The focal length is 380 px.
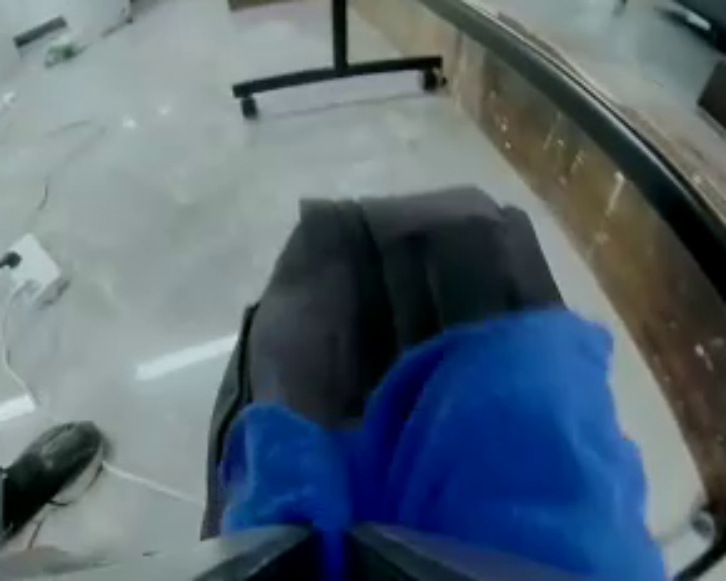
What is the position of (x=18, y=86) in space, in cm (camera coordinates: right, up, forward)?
(-162.2, 105.9, 132.9)

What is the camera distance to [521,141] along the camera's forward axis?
80.1cm

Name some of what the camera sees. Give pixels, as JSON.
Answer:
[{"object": "blue cloth", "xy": [499, 429]}]

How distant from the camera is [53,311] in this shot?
1.994 feet

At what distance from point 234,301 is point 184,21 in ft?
5.662

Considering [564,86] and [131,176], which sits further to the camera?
[131,176]

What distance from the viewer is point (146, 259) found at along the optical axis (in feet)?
2.238

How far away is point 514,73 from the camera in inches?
29.52

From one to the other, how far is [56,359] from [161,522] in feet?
1.205

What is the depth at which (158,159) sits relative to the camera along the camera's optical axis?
0.871 metres

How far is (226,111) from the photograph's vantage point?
99.4cm

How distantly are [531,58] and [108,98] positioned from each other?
1.368m

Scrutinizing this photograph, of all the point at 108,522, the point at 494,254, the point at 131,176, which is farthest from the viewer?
the point at 131,176

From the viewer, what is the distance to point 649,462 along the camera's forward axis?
0.496 m

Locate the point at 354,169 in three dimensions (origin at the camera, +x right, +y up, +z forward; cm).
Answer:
(-1.7, 27.3, 83.9)

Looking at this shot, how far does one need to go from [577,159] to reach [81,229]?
1043 mm

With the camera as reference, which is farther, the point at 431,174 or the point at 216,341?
the point at 431,174

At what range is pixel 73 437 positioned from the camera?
0.447 metres
